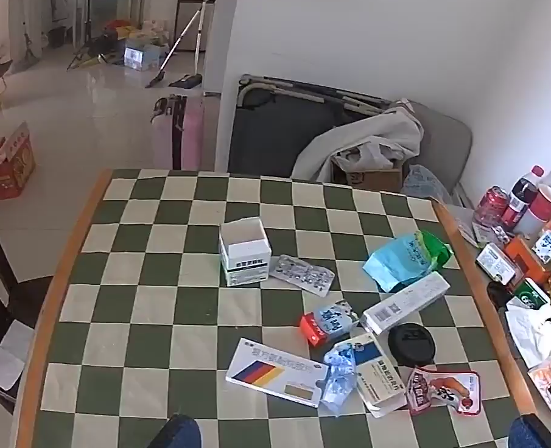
Give the range difference of the point at [416, 62] relative to the point at [205, 284]. About 68.9 centimetres.
How far into the scene is the point at [219, 389], counting from the camera? It's 37.7 centimetres away.
Compare the depth of the point at [352, 240] and the point at [315, 8]; which is closer to the camera? The point at [352, 240], it seems.
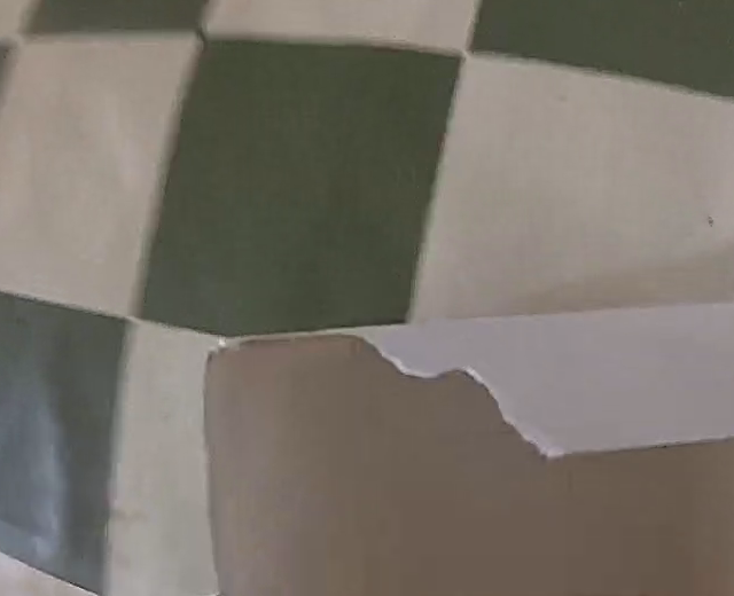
How far into the scene is the point at [155, 546], counting from the camera? It's 15.8 centimetres away.
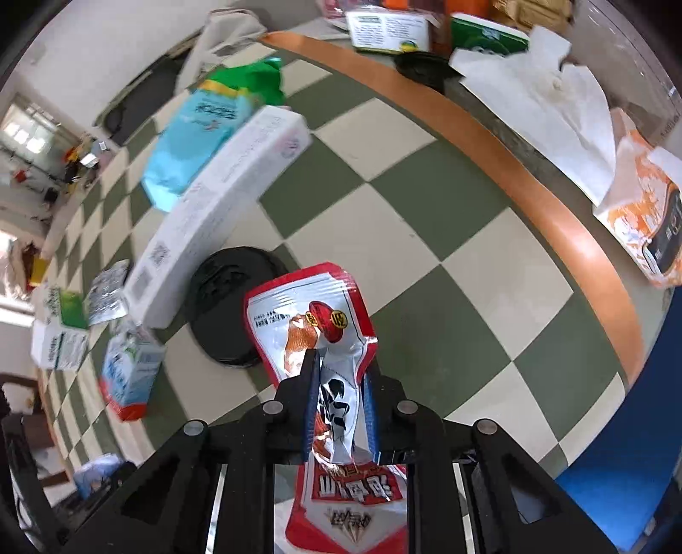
How far into the scene is the point at [159, 315], counting from the camera? It's 18.4 centimetres away.
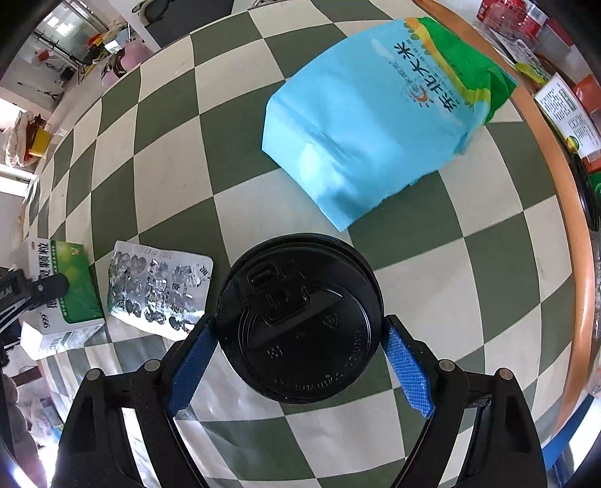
How far into the scene is the point at [377, 214], counting from the camera? It's 17.9 centimetres away.
